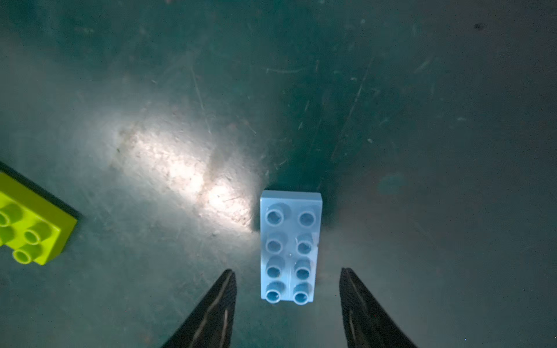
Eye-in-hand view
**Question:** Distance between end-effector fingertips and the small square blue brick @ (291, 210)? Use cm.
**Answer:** 3.3

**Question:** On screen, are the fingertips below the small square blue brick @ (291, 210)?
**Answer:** yes

